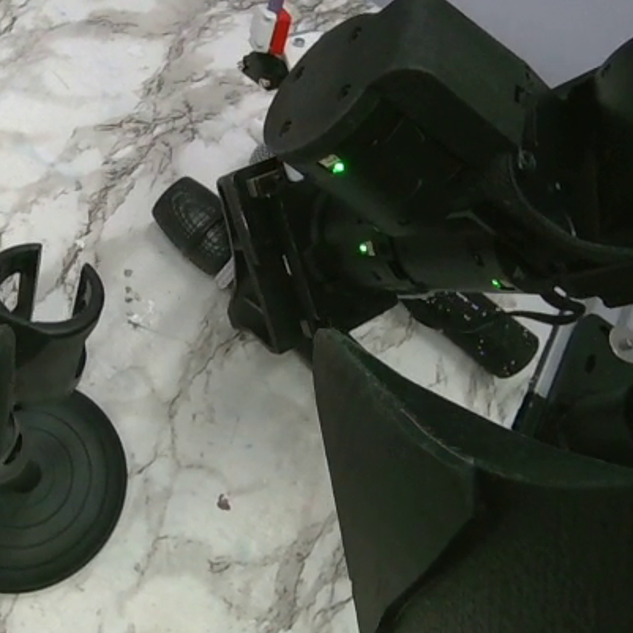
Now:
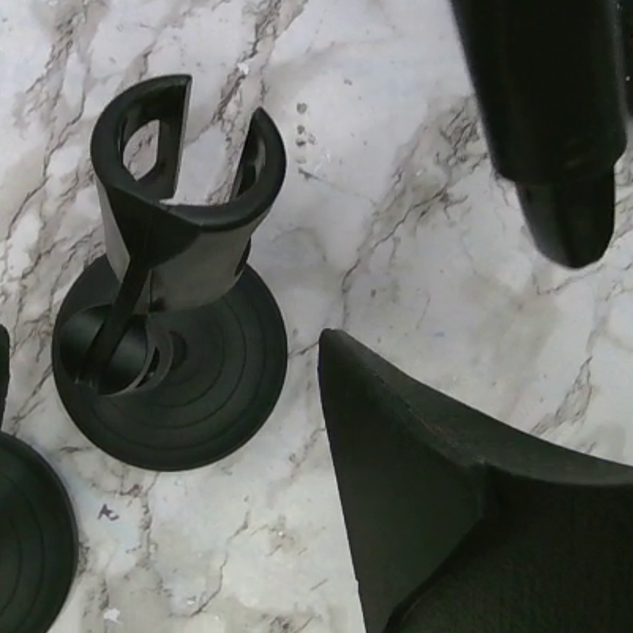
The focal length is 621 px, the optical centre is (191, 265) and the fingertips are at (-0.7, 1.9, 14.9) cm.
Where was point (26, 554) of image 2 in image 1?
out of view
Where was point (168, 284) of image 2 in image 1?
[26, 385]
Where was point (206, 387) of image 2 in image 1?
[57, 505]
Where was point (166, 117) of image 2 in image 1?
[26, 271]
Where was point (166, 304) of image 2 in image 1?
[24, 405]
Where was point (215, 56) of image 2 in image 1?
[57, 233]
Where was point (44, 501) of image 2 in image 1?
out of view
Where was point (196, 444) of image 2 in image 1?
[50, 560]
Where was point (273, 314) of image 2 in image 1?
[113, 439]
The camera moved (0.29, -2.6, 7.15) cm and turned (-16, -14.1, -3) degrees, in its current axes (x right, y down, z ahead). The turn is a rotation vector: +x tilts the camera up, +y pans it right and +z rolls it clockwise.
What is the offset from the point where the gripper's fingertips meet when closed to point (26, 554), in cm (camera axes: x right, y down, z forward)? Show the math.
Same point in image 1: out of view, so can't triangulate
Depth ≈ 27.7 cm
Right of the camera ≈ -7.5 cm
Down from the camera ≈ 13.1 cm
Offset = (right, down, depth) − fingertips = (-7.5, 13.1, 27.7) − (-0.7, 1.9, 14.9) = (-6.8, 11.2, 12.8) cm
Between the fingers? no
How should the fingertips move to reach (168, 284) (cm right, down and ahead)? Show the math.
Same point in image 1: (26, 385)
Lens distortion: small
Without the rotation = (26, 385) rotated by (16, 14.1, 3) degrees = (183, 204)
Shift in y = 204 − 284 = -80 px
Pixels from centre = 204 − 265 = -61 px
Depth = (focal length × move down − pixels from centre × move ahead) ÷ shift = (621 × (-2.6) − (-61) × 7.15) ÷ (-80) = (-1614.6 − (-436.15)) ÷ (-80) = -1178.45 ÷ (-80) = 14.7 cm
Right of the camera = (x − centre x) × depth ÷ focal length = (168 − 191) × 14.7 ÷ 621 = -0.5 cm
Down from the camera = (y − centre y) × depth ÷ focal length = (284 − 265) × 14.7 ÷ 621 = 0.4 cm
Offset = (right, down, depth) − fingertips = (-0.5, 0.4, 14.7) − (-0.7, 1.9, 14.9) = (0.2, -1.5, -0.2) cm
Between the fingers? maybe
